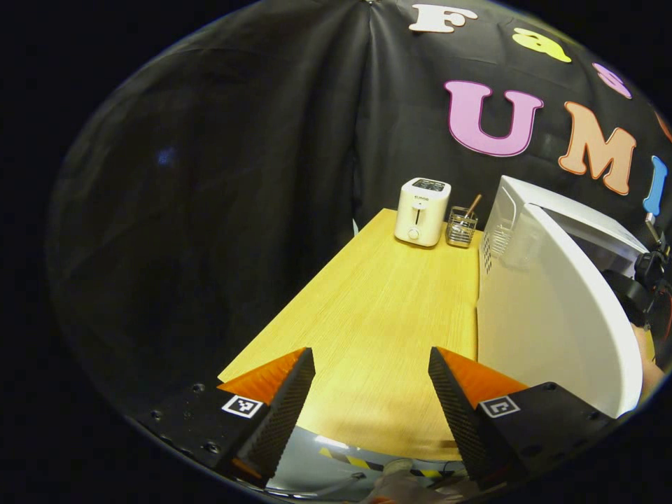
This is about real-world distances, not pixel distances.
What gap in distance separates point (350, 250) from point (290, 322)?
0.884ft

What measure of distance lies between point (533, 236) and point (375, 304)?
0.294m

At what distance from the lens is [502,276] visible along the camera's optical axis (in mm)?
273

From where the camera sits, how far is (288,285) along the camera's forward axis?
2.239ft

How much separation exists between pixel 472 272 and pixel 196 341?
713mm

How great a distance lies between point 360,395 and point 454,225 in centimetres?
57.4

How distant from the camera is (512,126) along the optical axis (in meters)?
0.432

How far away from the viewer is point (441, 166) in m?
0.670

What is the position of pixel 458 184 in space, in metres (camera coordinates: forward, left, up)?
(0.668, -0.420, 0.277)

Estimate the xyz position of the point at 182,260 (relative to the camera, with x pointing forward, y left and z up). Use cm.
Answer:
(37.2, 31.3, -1.6)

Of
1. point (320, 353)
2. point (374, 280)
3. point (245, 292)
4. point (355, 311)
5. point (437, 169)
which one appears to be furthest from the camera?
point (437, 169)

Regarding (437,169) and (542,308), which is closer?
(542,308)

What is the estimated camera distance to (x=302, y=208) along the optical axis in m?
0.664

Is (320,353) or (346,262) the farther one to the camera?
(346,262)

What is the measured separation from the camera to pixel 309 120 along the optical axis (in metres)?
0.531

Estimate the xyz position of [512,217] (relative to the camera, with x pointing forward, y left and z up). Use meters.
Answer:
(0.289, -0.295, 0.071)

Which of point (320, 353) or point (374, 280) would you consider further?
point (374, 280)

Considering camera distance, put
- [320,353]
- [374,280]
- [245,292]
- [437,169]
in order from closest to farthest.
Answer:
[320,353]
[374,280]
[245,292]
[437,169]

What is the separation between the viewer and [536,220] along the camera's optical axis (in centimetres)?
19.0

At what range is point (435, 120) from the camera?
23.26 inches

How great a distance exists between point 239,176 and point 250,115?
0.162 metres

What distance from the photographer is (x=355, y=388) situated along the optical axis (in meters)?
0.249

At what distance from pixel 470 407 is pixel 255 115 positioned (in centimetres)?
59.1
